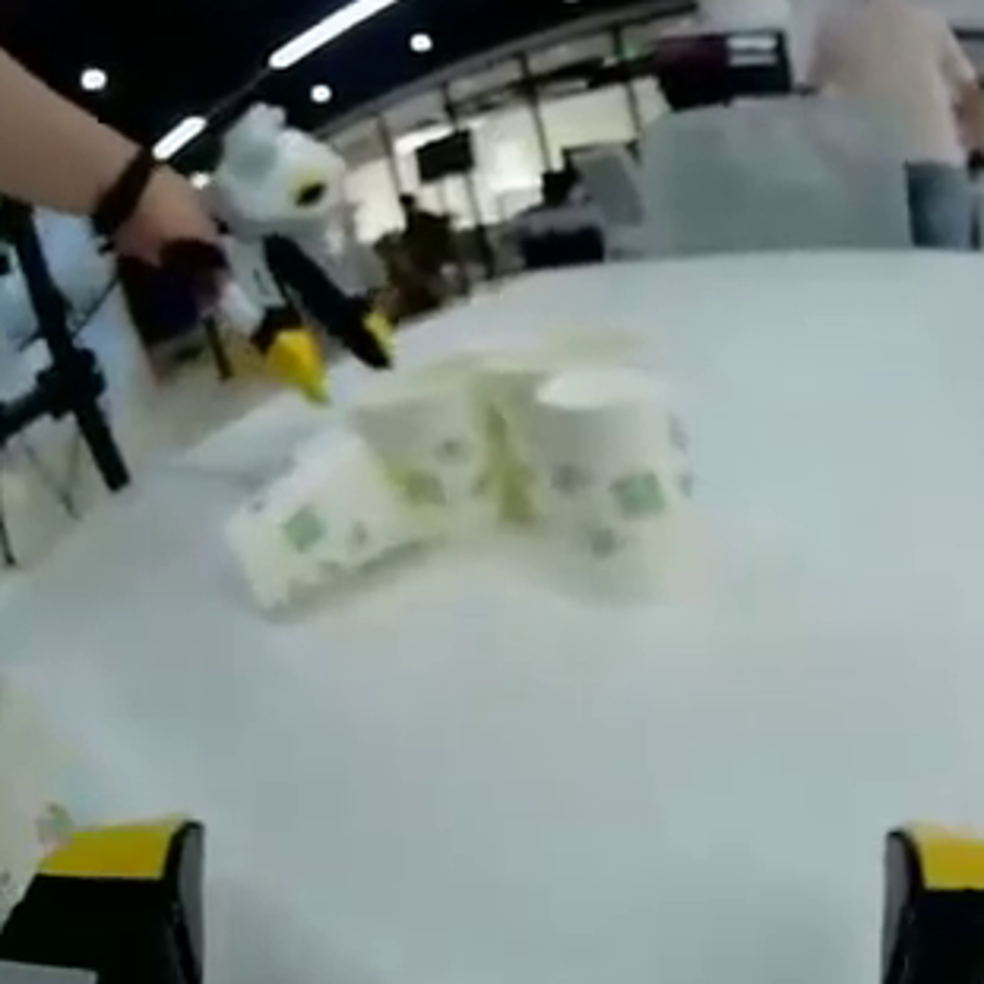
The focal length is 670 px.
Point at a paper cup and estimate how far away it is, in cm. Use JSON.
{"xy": [605, 435], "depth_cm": 23.4}
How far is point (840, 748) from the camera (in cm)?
17.7
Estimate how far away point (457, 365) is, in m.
0.320
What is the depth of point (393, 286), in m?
5.227
